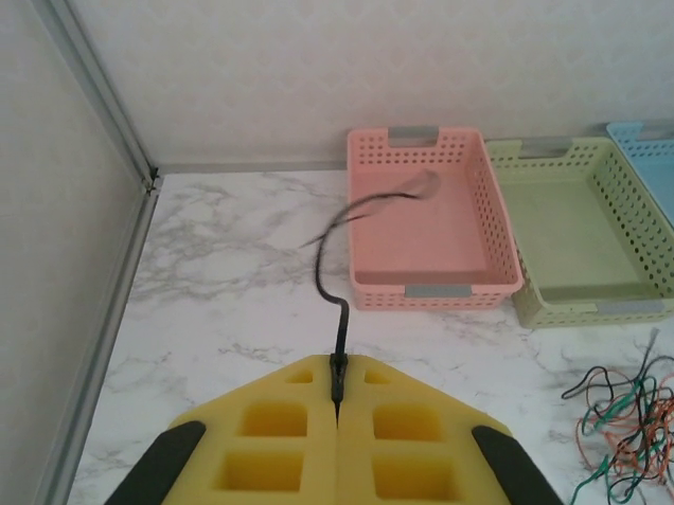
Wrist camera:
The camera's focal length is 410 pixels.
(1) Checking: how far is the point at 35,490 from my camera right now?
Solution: 46.4 centimeters
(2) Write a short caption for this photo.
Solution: A yellow gripper sorts wires beside colourful plastic baskets on a marbled surface.
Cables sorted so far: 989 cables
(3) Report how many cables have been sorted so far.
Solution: 989 cables
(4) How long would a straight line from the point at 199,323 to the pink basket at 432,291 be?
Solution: 31.4 centimeters
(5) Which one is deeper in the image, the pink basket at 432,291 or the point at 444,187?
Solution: The point at 444,187
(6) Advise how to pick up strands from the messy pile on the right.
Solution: Grip one loose end and pull it slowly so the tangled wires don't tighten into knots.
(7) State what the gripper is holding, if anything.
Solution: It is holding a thin black cable between its yellow fingers.
